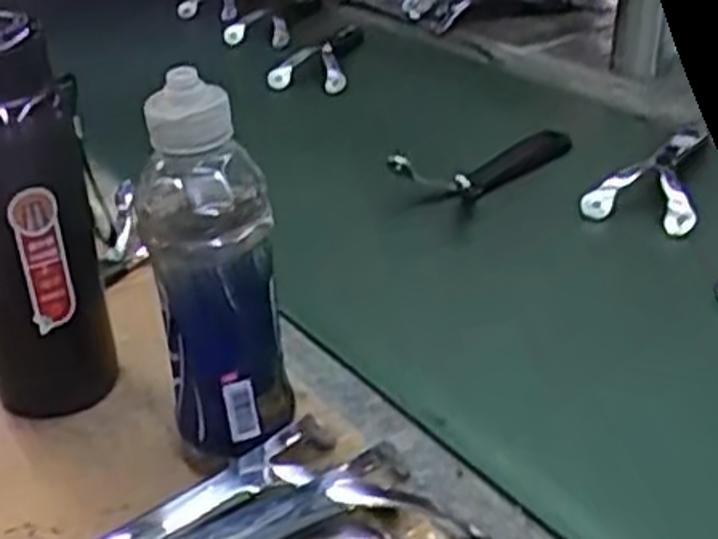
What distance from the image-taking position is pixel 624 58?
46.51 inches

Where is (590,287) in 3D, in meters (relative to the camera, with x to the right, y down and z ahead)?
(0.177, 0.014, 0.751)

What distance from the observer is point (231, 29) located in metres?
1.294

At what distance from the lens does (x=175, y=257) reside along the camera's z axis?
0.487 meters

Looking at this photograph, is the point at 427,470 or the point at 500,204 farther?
the point at 500,204

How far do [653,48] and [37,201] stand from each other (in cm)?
85.2

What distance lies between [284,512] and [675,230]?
18.24 inches

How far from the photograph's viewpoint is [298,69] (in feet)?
3.752

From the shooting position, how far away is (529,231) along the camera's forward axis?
0.821 metres

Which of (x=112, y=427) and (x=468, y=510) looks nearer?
(x=468, y=510)

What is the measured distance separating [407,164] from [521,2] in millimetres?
650

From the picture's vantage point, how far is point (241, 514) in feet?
1.566

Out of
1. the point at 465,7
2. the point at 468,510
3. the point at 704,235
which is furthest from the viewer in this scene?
the point at 465,7

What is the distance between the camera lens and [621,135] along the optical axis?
3.203ft

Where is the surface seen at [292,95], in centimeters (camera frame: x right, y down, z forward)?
(-7.7, -20.2, 112.8)

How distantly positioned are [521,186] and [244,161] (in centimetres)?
44.9

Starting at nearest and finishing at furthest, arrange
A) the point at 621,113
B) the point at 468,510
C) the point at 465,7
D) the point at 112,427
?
the point at 468,510, the point at 112,427, the point at 621,113, the point at 465,7

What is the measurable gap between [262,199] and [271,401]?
0.122m

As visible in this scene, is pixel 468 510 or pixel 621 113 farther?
pixel 621 113

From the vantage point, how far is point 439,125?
96.9 cm

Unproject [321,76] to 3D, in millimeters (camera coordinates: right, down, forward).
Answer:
(-44, -224, 1129)

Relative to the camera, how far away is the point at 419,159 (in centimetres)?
87.1

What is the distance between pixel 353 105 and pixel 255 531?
70.1 centimetres
